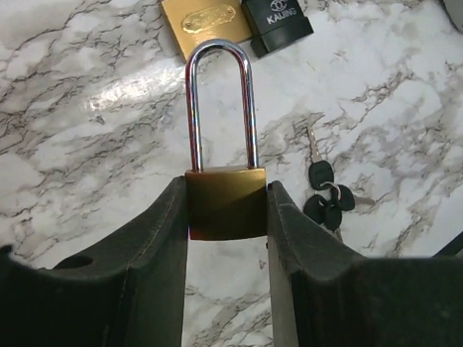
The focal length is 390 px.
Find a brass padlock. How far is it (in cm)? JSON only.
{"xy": [227, 196], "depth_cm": 14.0}
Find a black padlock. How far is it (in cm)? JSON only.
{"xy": [274, 13], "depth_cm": 33.0}
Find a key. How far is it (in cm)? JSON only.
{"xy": [319, 172], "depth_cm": 37.2}
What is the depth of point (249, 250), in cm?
33.9
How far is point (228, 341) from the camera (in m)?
0.326
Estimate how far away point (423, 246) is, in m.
0.442
